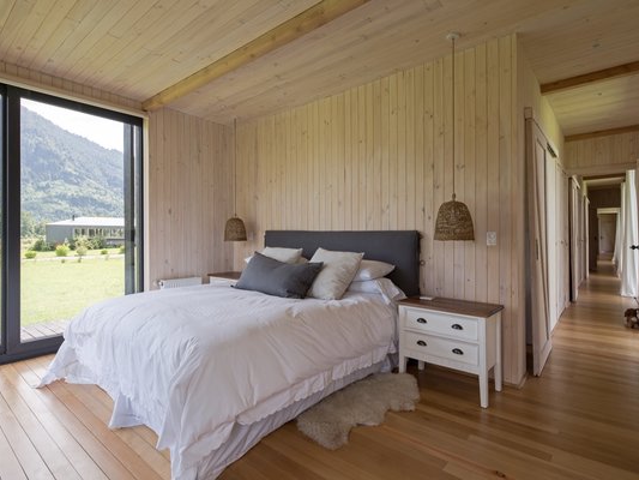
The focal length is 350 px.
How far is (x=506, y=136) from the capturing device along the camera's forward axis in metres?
2.74

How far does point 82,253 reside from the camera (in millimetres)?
3784

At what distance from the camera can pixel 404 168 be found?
330cm

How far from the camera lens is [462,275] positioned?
297 cm

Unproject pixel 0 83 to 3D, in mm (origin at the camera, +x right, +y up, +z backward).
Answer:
(-2898, 1422, -3176)

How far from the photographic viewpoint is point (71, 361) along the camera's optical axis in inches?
109

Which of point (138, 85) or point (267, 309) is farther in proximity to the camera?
point (138, 85)

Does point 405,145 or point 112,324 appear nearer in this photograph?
point 112,324

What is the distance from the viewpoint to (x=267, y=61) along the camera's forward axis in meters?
3.15

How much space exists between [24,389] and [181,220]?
2296 millimetres

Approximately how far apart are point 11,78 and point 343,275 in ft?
11.2

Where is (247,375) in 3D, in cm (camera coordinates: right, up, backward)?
(-37, -69, -180)

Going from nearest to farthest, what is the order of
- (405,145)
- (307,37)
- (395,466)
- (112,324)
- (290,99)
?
(395,466) < (112,324) < (307,37) < (405,145) < (290,99)

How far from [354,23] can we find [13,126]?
323 centimetres

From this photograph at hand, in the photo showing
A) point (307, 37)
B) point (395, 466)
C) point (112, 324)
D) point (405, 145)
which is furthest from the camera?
point (405, 145)

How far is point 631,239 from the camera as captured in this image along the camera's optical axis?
5.96 meters

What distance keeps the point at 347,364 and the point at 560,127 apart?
486 centimetres

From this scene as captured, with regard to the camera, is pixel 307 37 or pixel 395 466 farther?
pixel 307 37

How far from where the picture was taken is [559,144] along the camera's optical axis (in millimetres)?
4944

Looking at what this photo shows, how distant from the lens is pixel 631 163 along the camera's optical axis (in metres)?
5.15

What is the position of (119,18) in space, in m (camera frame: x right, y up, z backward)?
(-1.45, 1.60, -2.53)

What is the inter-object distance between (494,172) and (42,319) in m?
4.48

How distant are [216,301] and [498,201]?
7.58ft
